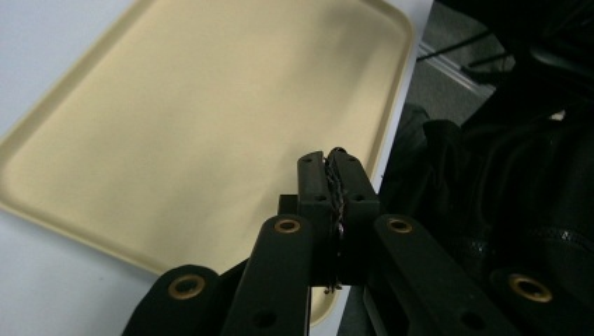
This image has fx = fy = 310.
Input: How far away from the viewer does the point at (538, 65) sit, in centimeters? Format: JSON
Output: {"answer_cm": 36.5}
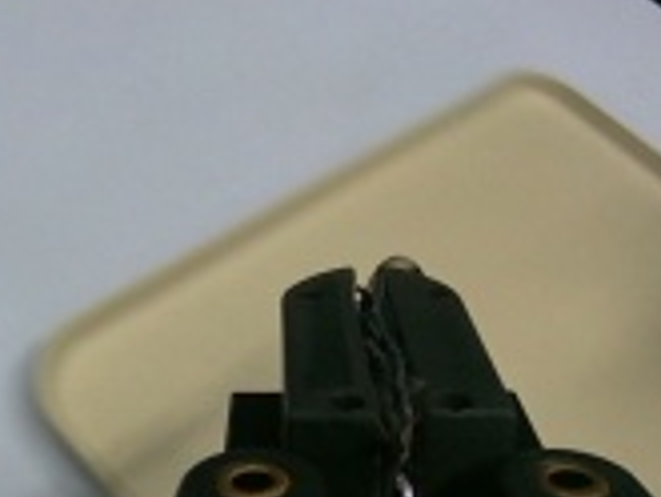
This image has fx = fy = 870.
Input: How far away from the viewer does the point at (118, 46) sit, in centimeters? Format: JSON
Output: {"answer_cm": 46.2}
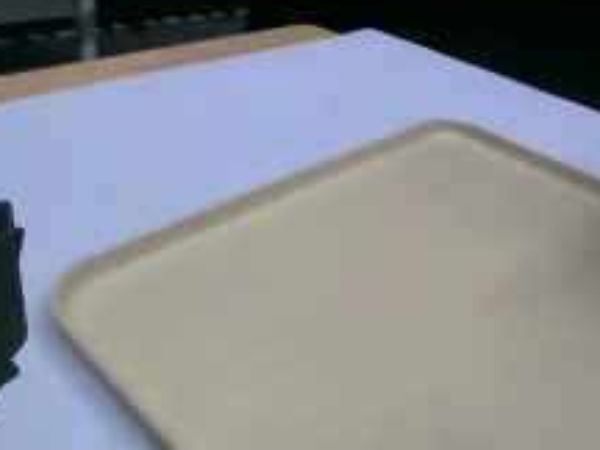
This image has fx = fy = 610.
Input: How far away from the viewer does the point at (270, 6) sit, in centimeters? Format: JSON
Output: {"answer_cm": 159.1}
